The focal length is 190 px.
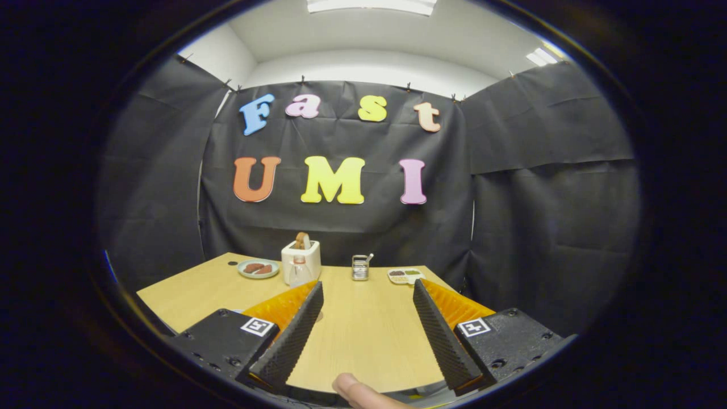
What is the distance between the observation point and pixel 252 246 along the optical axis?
0.939 meters

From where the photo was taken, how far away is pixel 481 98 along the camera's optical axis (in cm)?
88.4

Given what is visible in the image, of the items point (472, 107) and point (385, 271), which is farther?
point (472, 107)

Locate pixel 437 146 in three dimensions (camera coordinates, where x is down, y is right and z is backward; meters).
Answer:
(-0.481, 0.440, -1.072)

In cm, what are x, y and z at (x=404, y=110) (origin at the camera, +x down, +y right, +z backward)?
(-78.9, 23.9, -107.7)

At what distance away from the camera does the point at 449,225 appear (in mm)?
1070

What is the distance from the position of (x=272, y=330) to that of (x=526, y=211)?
3.474ft

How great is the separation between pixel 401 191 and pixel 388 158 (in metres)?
0.237

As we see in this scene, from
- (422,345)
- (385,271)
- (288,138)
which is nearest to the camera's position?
(422,345)

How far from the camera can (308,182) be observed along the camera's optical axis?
993 millimetres

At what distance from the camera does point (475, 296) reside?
3.101ft

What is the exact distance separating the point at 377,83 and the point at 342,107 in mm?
388

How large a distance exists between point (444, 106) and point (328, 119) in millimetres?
865

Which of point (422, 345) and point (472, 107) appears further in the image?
point (472, 107)

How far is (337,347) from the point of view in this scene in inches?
11.93

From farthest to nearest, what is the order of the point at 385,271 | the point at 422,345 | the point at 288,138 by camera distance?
the point at 288,138 > the point at 385,271 > the point at 422,345

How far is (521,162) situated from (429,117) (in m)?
0.711

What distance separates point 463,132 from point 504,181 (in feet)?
1.731

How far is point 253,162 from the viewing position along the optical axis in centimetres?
95.9

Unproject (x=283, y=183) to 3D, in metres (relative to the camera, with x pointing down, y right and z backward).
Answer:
(-0.186, -0.487, -0.976)

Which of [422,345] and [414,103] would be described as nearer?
[422,345]

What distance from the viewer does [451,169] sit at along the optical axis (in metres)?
1.090

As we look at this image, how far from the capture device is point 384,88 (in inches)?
42.02
